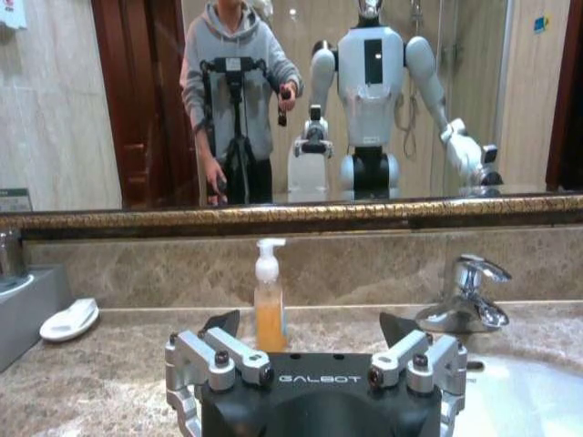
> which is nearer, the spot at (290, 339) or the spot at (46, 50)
spot at (290, 339)
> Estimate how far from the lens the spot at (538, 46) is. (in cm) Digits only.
148.1
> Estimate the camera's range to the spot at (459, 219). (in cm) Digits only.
48.6
